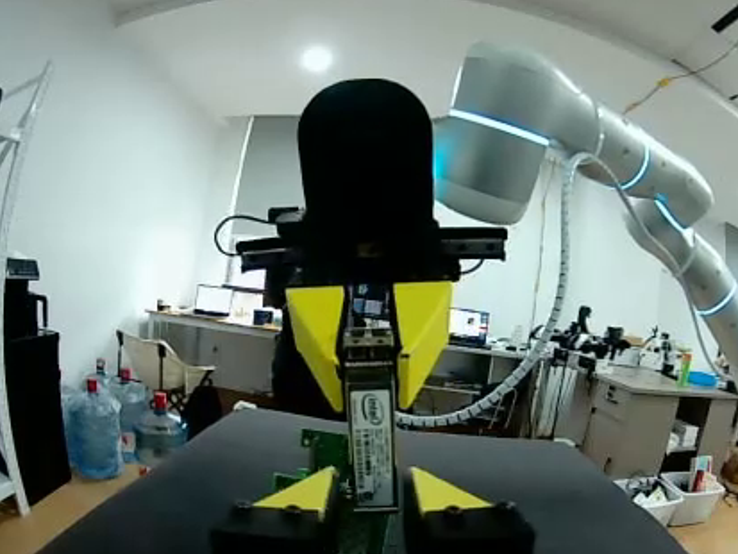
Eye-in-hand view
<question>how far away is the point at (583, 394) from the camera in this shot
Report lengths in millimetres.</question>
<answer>1954 mm</answer>
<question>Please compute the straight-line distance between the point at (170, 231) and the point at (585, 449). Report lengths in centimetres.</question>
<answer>330.1 cm</answer>
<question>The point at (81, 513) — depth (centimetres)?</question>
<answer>96.4 cm</answer>
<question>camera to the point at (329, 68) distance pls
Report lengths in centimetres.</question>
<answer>242.3 cm</answer>
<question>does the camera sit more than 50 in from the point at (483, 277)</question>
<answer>yes</answer>
